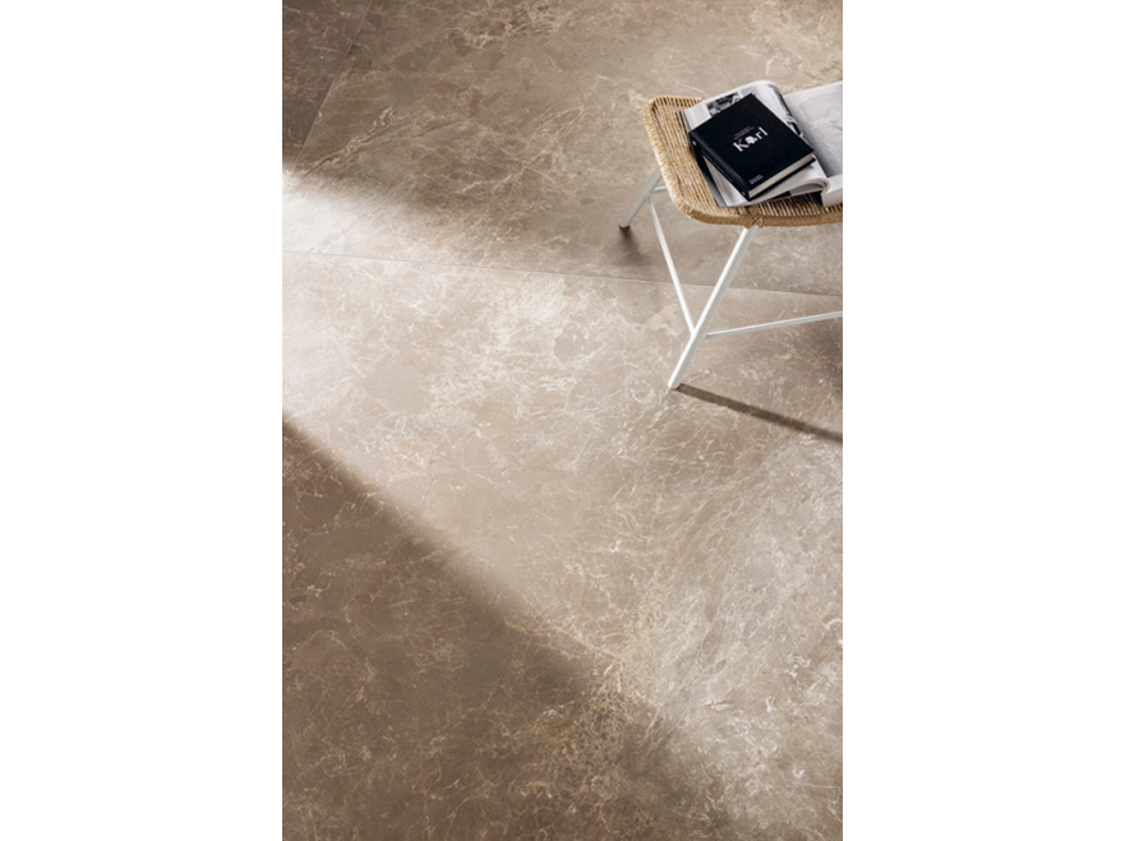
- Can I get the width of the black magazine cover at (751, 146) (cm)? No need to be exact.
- It's about 17 cm across.
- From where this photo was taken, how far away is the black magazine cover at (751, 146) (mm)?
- The black magazine cover at (751, 146) sits about 2034 mm away.
